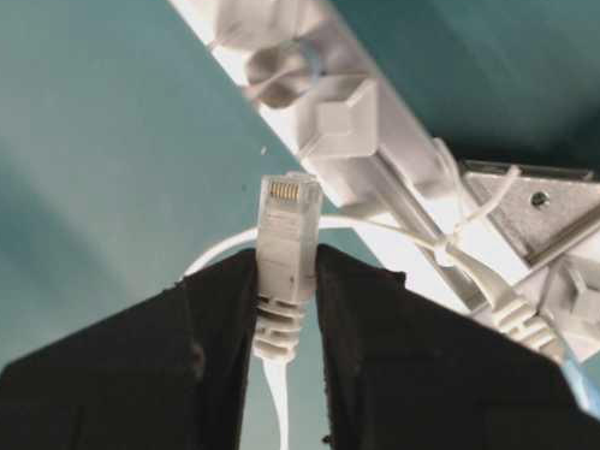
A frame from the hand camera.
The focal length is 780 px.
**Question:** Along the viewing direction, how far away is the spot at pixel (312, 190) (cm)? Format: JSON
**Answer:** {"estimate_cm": 15.7}

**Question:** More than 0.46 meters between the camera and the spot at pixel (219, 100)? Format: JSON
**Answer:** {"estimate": false}

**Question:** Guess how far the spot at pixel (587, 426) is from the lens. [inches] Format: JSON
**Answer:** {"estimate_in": 2.9}

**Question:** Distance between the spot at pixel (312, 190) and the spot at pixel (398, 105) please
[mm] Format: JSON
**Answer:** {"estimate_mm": 49}

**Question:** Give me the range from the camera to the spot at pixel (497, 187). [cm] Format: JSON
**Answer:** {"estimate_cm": 20.0}

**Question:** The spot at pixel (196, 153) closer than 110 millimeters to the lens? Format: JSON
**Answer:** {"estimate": false}

